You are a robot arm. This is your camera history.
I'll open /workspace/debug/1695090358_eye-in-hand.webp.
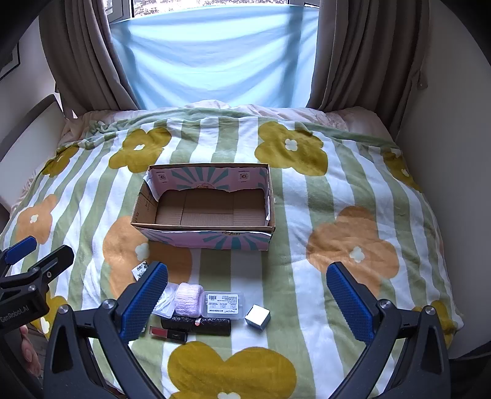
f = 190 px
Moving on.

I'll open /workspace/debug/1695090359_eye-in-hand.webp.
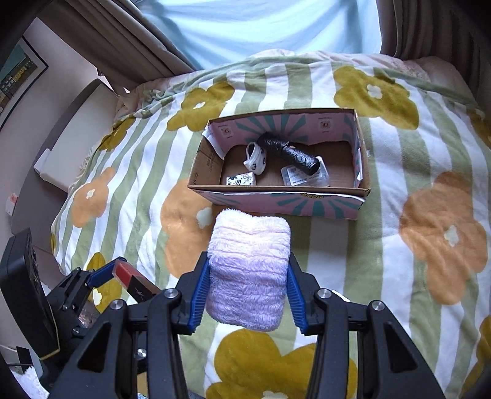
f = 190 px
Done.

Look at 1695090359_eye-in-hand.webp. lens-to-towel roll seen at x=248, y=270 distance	4 inches
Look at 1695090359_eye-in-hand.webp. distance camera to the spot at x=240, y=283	4 inches
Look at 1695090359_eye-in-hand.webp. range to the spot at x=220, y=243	4 inches
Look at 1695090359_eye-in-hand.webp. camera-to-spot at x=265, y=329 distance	4 inches
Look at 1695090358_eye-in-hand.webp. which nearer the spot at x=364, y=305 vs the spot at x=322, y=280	the spot at x=364, y=305
